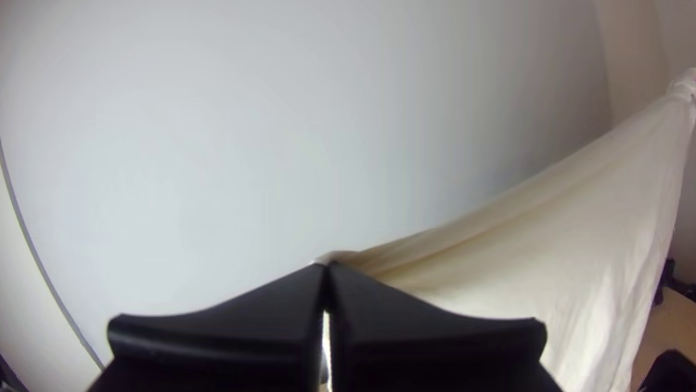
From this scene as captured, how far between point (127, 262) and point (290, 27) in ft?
1.509

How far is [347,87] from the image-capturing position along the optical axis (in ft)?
1.144

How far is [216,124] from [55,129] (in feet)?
1.156

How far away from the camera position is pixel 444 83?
34.0 centimetres

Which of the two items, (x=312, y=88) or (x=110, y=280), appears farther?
(x=110, y=280)

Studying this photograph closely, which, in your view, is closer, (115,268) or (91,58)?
(91,58)

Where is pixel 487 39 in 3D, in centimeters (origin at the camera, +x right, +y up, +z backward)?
(16.7, 18.1, -31.8)

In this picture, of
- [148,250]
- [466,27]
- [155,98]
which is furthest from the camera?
[148,250]

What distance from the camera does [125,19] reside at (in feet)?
1.070

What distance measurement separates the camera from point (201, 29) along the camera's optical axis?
333 millimetres

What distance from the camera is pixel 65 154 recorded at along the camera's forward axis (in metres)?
0.394

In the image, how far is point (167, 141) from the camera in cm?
38.1

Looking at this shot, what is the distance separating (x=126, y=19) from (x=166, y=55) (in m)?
0.104

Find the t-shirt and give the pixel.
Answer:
[542,265]

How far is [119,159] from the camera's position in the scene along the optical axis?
393 mm

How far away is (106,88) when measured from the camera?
1.177 feet

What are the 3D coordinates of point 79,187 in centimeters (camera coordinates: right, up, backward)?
(-46.4, 1.2, -41.2)

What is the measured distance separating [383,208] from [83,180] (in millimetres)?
492
